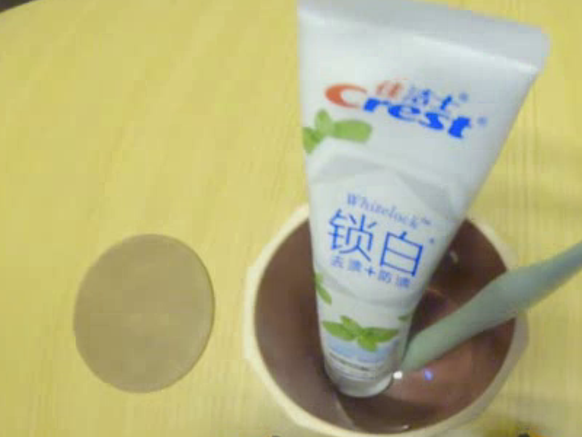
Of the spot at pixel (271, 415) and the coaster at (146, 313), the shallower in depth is the spot at pixel (271, 415).
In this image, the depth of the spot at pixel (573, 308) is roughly eighteen centimetres.
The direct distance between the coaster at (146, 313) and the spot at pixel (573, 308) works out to twenty-one centimetres.
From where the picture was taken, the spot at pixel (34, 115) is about thirty-five centimetres away.
